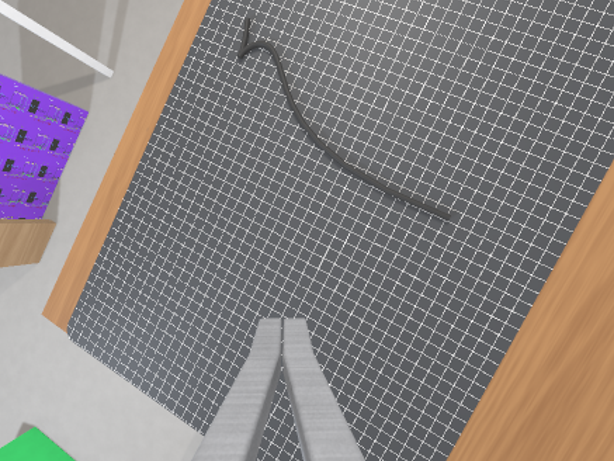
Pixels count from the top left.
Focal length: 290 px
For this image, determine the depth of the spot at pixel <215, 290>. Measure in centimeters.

About 30.8 cm.

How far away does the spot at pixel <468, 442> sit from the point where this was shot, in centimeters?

That's 27.3 cm.

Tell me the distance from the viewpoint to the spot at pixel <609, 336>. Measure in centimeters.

It's 25.4 cm away.

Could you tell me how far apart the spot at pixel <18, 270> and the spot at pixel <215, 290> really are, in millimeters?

I'd say 1867 mm.

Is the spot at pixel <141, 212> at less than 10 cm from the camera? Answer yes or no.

No

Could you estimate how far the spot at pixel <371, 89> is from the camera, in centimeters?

27.7 cm, roughly.

